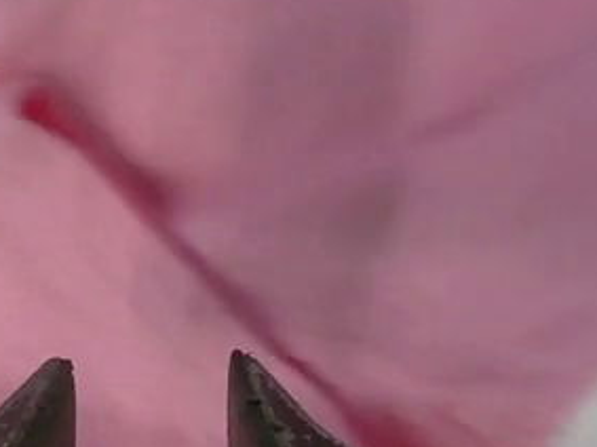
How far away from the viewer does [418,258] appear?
0.579ft

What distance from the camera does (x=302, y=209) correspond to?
0.176 m

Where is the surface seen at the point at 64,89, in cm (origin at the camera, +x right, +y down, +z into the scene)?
(-5.0, -2.9, 17.2)

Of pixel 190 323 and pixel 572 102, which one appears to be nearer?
pixel 572 102

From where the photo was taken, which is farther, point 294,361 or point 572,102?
point 294,361

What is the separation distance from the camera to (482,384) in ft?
0.606

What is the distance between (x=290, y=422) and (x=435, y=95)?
0.080 metres

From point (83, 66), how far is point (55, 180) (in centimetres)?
2.7

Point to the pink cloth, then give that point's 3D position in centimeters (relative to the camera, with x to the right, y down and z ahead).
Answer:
[195,235], at (-2.3, 0.3, 18.0)

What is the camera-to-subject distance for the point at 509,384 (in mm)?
184

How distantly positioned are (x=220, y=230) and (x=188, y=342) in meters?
0.029

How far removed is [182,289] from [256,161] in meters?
0.035

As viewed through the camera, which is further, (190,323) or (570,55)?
(190,323)

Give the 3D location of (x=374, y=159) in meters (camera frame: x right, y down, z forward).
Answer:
(0.015, -0.013, 0.171)

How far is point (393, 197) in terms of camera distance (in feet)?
0.567

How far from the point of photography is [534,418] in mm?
186

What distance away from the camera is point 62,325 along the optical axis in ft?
0.630

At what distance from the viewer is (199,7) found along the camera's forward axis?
16.4cm
